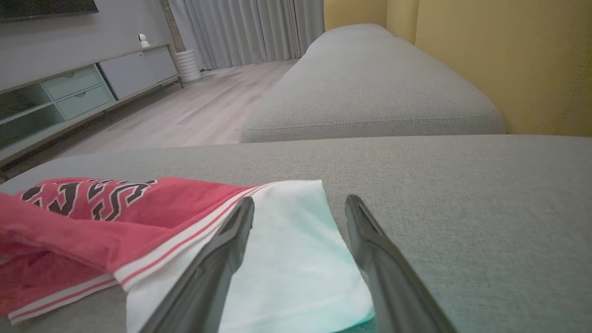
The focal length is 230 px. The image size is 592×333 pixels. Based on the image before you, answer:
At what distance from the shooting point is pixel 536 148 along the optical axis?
0.239 meters

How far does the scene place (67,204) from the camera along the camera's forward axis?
203 millimetres

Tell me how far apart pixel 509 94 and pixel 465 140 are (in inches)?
11.55

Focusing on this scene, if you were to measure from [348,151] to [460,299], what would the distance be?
19.0cm

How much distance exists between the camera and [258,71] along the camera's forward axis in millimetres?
2846

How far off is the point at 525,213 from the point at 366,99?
0.369m

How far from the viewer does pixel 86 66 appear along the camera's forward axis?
66.90 inches

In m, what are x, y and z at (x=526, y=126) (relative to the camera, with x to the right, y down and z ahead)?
(0.423, -0.108, 0.402)

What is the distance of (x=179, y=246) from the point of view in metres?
0.157

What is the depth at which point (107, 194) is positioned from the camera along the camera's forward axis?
0.190m

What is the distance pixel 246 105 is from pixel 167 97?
1.222 m

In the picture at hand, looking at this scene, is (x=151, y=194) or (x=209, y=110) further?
(x=209, y=110)

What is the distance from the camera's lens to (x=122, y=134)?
5.487 feet

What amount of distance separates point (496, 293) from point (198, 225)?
0.193m

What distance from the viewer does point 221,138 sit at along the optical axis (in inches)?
52.07

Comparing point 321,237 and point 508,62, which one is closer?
point 321,237

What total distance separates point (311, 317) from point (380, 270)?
7.3 centimetres

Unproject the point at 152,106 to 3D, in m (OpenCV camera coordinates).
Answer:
(-1.409, -0.772, 2.211)

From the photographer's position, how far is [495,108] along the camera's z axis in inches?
16.74

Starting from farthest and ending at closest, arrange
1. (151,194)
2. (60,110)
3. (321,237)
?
(60,110), (151,194), (321,237)

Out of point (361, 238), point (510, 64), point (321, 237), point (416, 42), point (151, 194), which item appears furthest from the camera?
point (416, 42)

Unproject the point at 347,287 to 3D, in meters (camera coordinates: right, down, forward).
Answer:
(0.030, 0.060, 0.133)
